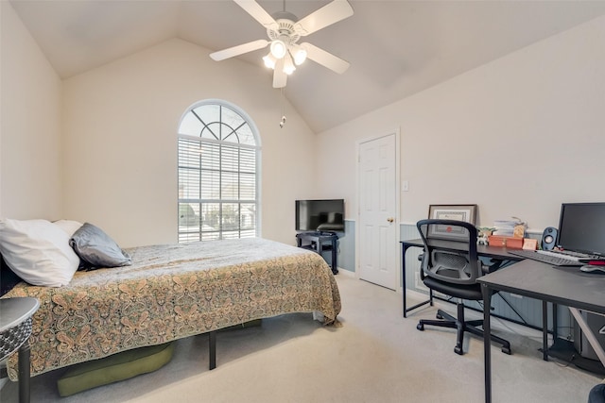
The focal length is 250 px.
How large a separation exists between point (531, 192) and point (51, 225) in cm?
376

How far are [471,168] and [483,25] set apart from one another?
127 cm

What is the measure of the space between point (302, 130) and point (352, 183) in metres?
1.42

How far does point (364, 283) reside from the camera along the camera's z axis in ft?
11.8

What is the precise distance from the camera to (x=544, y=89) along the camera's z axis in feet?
6.75

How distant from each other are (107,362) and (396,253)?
119 inches

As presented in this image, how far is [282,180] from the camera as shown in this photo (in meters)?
4.29

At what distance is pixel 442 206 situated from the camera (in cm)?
272

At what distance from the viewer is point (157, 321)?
158cm

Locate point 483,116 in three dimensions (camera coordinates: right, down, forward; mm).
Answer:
(1785, -839, 2428)

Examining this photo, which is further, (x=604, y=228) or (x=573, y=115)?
(x=573, y=115)

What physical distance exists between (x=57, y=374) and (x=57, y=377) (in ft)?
0.11

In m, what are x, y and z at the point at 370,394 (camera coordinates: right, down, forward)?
(0.41, 1.17, 1.49)

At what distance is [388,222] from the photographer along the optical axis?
3.35 meters

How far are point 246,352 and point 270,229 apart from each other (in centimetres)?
233

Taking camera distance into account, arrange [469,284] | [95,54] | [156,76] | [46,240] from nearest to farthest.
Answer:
[46,240] → [469,284] → [95,54] → [156,76]

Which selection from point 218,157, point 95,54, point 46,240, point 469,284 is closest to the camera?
point 46,240

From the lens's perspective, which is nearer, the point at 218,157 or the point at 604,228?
the point at 604,228

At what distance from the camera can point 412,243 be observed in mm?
2430

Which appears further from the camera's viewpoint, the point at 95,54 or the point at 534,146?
the point at 95,54

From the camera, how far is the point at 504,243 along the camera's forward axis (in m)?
2.13

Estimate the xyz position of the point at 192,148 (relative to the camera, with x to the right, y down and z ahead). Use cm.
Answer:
(-161, -77, 360)

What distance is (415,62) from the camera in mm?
2695
